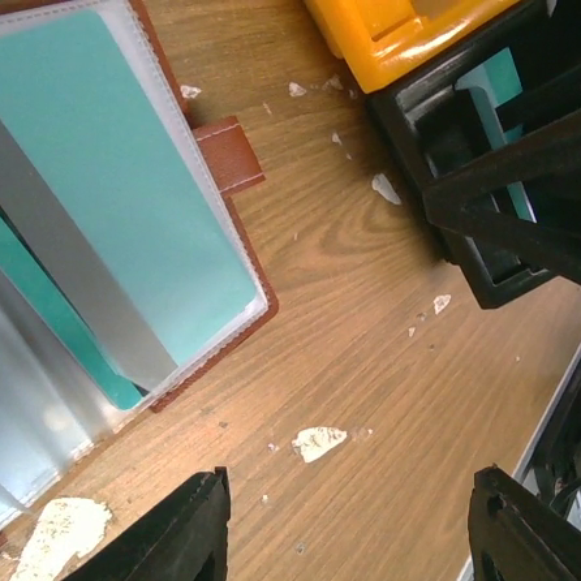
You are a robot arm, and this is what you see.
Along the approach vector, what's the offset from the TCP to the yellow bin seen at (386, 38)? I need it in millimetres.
128 millimetres
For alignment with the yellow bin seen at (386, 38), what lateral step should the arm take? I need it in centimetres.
right 1.3 centimetres
